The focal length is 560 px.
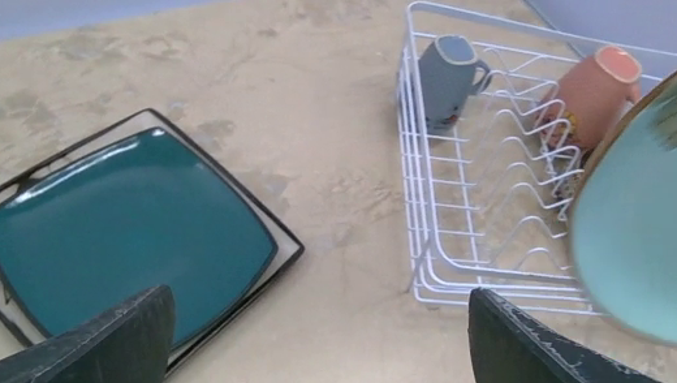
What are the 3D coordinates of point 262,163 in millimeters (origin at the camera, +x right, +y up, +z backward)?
(-76, 27, -561)

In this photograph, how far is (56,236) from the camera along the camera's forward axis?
1.437 feet

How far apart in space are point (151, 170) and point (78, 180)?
58 mm

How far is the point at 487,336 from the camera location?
0.13m

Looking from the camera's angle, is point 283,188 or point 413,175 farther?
point 413,175

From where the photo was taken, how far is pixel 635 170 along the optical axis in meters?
0.24

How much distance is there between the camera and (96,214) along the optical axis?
1.496 ft

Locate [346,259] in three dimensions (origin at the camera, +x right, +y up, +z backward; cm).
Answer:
(0.8, -6.4, -52.1)

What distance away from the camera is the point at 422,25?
2.449 feet

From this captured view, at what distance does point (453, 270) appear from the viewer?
53.8 centimetres

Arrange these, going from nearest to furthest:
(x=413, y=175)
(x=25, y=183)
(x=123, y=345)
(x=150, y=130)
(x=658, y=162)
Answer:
(x=123, y=345) < (x=658, y=162) < (x=25, y=183) < (x=150, y=130) < (x=413, y=175)

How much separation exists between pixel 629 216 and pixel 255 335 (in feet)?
1.01

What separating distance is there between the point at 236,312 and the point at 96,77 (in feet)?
0.98

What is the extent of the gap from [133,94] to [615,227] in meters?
0.48

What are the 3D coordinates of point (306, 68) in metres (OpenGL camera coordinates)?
(-0.037, 0.141, -0.653)

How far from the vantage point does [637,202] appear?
24.7cm

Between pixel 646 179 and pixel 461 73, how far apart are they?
32.8cm

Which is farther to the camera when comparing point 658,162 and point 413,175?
point 413,175

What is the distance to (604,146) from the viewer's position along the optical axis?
230 millimetres

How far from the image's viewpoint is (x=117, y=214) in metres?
0.46

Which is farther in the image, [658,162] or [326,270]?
[326,270]

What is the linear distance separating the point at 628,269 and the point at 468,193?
33.3 cm

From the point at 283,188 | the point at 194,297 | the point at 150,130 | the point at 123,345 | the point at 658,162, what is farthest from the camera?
the point at 283,188
